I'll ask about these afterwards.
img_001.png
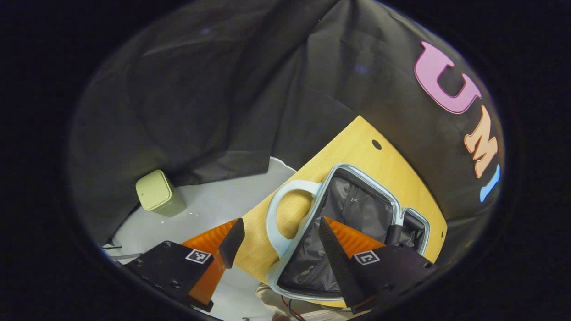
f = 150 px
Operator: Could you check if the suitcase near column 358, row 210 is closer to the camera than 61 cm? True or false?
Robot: True
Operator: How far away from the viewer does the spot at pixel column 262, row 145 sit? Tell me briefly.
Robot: Close to 91 cm.
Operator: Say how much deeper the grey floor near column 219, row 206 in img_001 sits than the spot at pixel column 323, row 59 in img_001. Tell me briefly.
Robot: The gap is 40 cm.
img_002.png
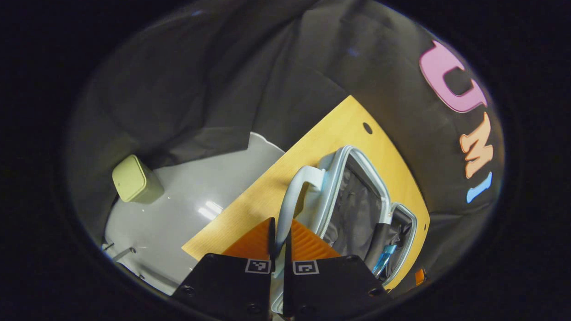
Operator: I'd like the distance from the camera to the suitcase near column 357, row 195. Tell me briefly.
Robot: It's roughly 25 cm from the lens.
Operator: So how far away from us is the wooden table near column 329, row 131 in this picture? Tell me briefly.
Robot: Estimated at 37 cm.
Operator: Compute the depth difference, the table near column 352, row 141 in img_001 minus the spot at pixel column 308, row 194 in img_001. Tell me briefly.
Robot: About 19 cm further away.
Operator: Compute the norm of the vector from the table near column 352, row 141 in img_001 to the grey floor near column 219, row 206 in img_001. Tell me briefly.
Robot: My estimate is 93 cm.
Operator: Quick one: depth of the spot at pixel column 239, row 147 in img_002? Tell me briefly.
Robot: I'd say 100 cm.
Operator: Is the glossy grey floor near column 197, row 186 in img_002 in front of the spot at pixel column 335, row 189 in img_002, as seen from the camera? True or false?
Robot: False
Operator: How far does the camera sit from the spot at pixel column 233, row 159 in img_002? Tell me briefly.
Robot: Looks like 100 cm.
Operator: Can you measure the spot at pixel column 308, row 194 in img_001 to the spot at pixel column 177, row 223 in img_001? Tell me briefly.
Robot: Best guess: 102 cm.
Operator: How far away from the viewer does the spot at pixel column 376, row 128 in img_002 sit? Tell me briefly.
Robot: Around 53 cm.
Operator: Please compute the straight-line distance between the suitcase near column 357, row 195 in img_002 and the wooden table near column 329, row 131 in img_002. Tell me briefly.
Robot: Close to 21 cm.
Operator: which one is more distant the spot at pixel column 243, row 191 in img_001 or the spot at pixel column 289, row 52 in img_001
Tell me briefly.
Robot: The spot at pixel column 243, row 191 in img_001 sits farther back.
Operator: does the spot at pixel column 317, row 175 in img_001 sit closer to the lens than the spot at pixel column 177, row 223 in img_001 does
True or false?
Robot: True
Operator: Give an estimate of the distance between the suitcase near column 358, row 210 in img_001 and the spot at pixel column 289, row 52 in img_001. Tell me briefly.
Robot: I'd say 68 cm.
